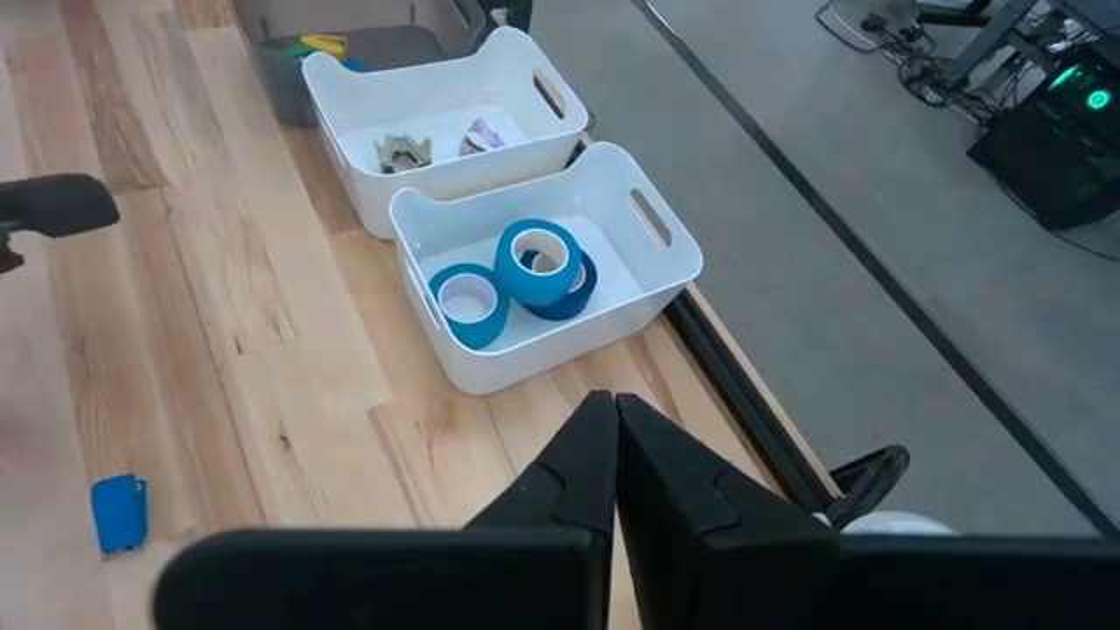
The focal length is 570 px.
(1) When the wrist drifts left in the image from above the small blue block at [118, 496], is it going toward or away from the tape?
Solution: Away from
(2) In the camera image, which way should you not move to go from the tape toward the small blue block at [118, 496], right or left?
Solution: Right
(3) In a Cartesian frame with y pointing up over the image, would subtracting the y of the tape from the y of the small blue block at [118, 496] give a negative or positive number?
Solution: Negative
